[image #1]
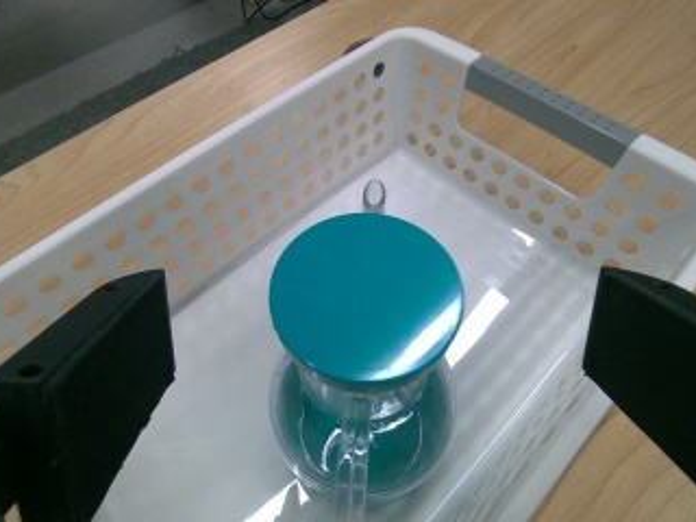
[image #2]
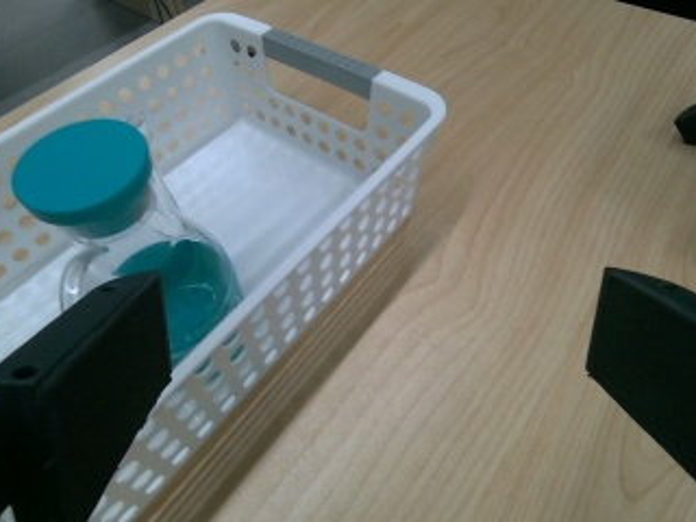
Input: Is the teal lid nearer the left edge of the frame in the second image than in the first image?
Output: yes
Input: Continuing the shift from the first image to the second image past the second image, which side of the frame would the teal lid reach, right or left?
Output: left
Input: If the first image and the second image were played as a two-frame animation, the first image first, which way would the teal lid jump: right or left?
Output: left
